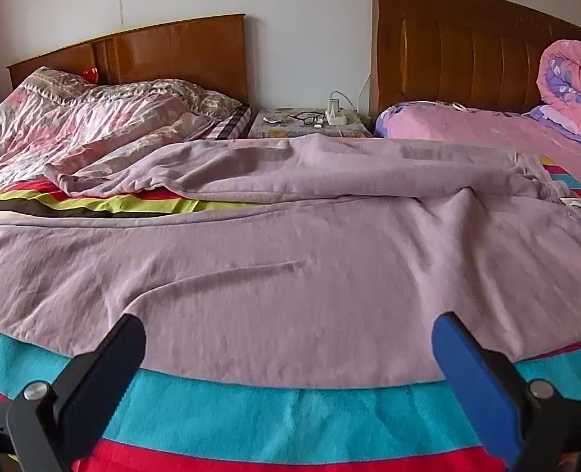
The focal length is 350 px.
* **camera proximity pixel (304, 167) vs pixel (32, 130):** Pixel (304, 167).
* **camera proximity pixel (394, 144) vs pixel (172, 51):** Pixel (394, 144).
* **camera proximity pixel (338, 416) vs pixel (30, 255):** Pixel (338, 416).
